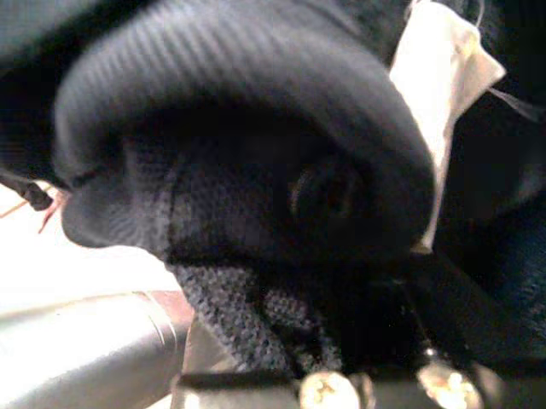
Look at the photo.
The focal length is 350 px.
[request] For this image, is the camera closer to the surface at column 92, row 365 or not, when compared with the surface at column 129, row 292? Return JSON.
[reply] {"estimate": true}
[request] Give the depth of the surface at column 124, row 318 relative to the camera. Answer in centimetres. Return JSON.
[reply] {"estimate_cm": 26.0}
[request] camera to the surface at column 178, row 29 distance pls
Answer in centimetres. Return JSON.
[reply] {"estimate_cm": 6.2}
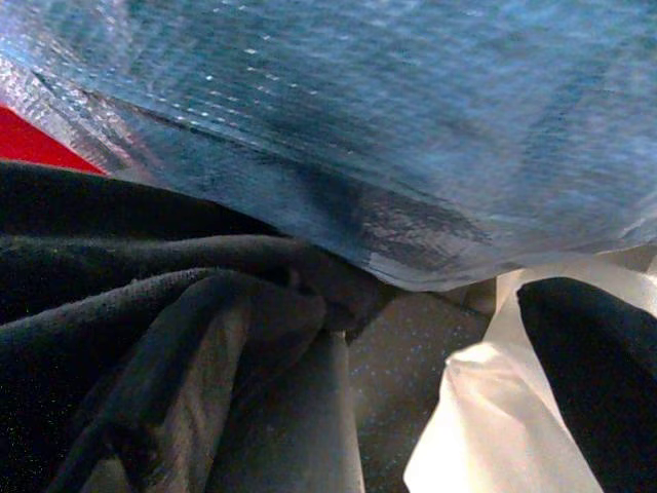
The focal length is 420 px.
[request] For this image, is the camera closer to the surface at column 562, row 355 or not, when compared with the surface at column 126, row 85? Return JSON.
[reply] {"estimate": true}
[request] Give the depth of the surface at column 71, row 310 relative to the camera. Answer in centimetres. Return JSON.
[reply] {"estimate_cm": 7.8}
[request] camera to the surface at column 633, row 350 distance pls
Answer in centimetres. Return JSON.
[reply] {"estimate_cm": 6.5}
